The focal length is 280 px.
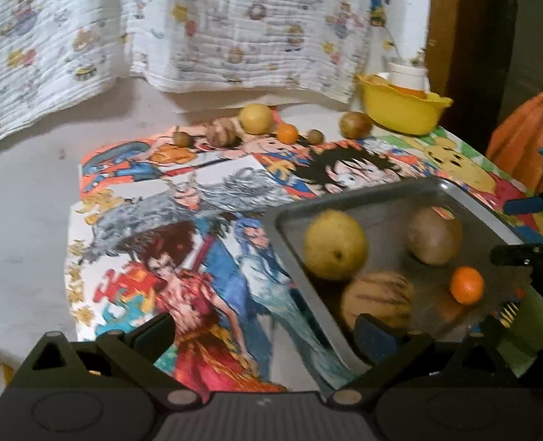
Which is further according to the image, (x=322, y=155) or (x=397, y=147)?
(x=397, y=147)

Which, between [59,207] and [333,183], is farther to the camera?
[59,207]

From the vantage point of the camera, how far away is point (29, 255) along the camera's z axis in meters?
0.407

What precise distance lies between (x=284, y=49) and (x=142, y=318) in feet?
1.586

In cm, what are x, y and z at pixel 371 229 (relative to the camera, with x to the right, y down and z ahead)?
(10.5, 0.8, 28.4)

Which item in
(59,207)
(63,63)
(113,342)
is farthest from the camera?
(59,207)

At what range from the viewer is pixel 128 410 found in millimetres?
46

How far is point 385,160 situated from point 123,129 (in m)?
0.441

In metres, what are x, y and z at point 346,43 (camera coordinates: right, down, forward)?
(0.154, -0.369, 0.483)

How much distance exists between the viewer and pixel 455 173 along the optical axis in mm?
425

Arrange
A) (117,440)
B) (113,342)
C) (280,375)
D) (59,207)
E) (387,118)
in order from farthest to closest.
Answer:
(387,118) > (59,207) > (280,375) > (113,342) > (117,440)

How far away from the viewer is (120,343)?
0.081m

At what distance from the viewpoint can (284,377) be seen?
16.5 centimetres

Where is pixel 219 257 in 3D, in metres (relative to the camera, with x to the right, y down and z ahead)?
(-0.045, 0.032, 0.239)

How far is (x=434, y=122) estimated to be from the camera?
0.506 meters

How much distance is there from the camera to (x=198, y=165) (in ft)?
1.254

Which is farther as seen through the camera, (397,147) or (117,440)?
(397,147)

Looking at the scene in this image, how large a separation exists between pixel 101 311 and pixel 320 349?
0.169 meters

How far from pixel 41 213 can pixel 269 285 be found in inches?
18.08

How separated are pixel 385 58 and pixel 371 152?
0.351 meters

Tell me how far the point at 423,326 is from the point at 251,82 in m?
0.450

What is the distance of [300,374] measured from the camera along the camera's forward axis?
0.166 metres

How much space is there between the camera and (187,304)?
0.203 m
